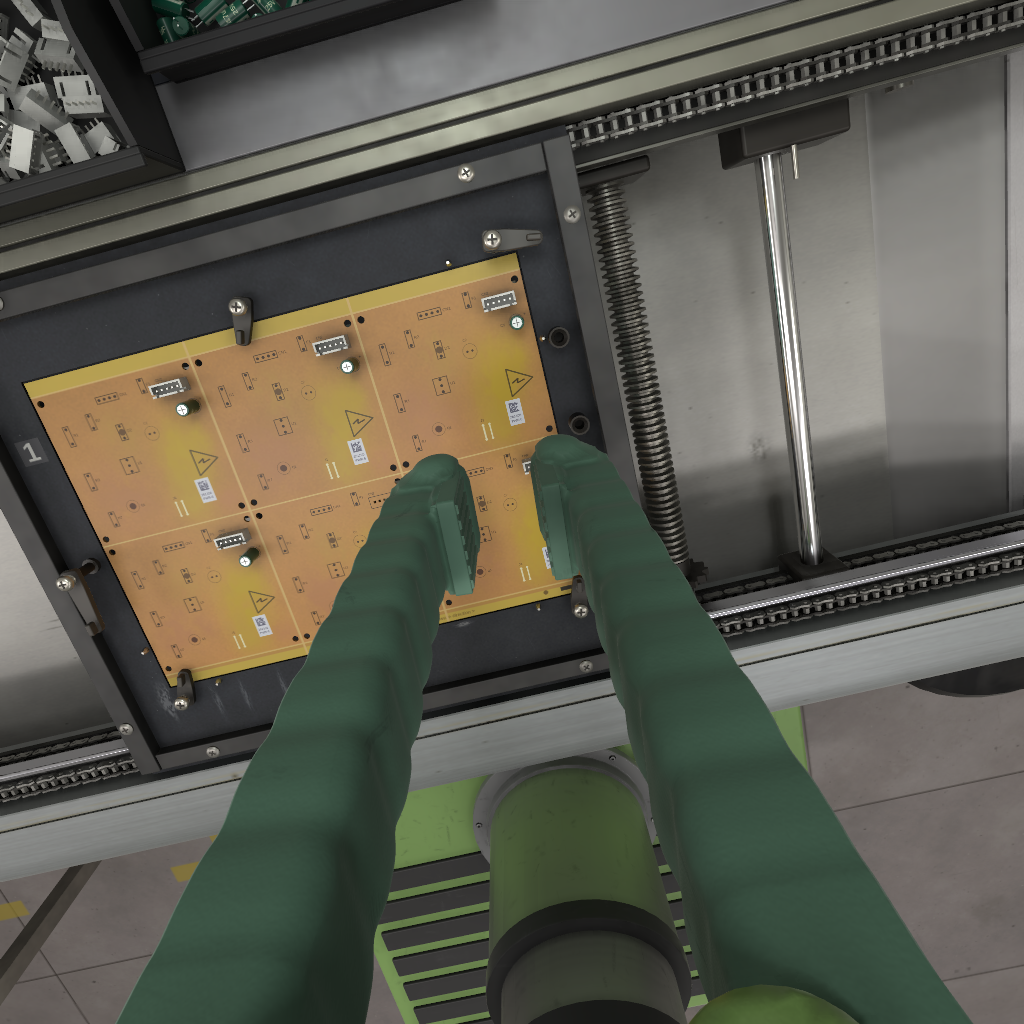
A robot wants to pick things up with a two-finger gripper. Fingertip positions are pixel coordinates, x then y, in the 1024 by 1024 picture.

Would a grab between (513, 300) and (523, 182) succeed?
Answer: Yes

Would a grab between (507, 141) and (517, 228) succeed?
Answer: No

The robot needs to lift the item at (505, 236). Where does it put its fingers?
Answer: [[509, 202], [512, 280]]

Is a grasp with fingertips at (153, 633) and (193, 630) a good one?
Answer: No

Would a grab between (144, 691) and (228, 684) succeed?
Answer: Yes

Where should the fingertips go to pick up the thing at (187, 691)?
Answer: [[159, 687], [214, 687]]

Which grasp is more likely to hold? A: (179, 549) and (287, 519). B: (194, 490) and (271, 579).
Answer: A

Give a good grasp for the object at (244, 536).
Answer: [[178, 553], [290, 520]]

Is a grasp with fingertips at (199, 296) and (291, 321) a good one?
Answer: Yes

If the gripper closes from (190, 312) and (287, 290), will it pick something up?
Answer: Yes

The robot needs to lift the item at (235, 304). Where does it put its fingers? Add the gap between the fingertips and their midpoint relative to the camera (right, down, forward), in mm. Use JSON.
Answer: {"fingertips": [[217, 317], [269, 324]], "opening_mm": 23, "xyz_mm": [-120, -86, 292]}

